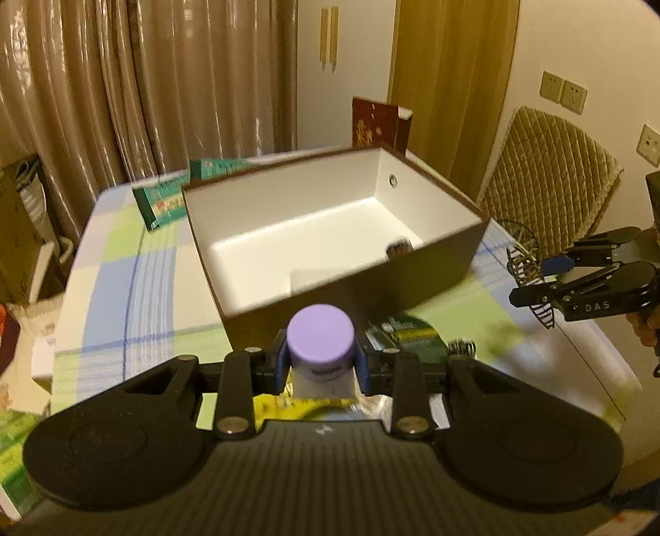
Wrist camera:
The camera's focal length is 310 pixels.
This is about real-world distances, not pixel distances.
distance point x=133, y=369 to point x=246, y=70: 139.1 cm
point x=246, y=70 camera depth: 122.3 cm
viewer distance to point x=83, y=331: 32.9 cm
